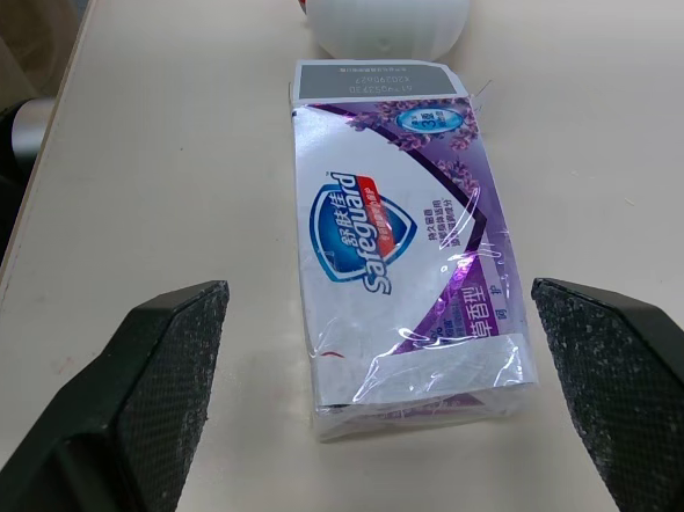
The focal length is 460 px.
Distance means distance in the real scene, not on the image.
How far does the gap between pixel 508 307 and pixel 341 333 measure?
41 mm

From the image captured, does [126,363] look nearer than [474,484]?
Yes

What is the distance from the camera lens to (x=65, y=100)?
0.622 feet

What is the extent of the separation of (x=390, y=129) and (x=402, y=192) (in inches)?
1.01

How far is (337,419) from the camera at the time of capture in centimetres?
10.3

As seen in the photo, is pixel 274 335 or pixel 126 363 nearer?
pixel 126 363

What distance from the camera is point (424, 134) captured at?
0.463ft

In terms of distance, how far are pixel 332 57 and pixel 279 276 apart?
0.11m

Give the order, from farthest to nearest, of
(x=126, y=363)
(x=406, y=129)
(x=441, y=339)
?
(x=406, y=129) > (x=441, y=339) > (x=126, y=363)

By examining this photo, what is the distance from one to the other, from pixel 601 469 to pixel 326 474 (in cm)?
6.3

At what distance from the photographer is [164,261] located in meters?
0.15

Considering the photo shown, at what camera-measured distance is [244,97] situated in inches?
7.40

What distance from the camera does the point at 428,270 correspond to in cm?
11.7

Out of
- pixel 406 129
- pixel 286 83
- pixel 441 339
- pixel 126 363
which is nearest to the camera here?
pixel 126 363

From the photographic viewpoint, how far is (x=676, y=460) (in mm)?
61

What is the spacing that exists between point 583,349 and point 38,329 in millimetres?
149

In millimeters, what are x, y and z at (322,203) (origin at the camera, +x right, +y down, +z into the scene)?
(-5, -15, 127)

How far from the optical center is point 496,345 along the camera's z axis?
0.11m

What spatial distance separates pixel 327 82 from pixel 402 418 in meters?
0.12

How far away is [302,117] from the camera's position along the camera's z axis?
14.7 centimetres

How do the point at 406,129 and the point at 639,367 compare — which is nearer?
the point at 639,367

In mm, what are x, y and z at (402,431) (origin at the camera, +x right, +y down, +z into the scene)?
(16, 47, 120)

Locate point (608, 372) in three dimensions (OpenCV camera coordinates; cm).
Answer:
(4.5, 2.0, 7.5)
